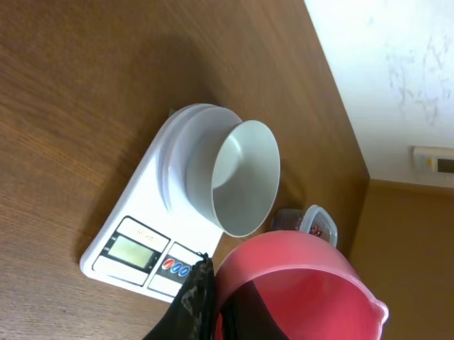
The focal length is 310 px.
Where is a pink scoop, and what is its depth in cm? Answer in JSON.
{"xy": [323, 305], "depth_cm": 9.7}
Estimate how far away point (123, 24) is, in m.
0.278
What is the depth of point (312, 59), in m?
0.587
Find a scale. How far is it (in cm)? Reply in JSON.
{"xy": [152, 240], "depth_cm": 30.9}
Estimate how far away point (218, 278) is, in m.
0.081
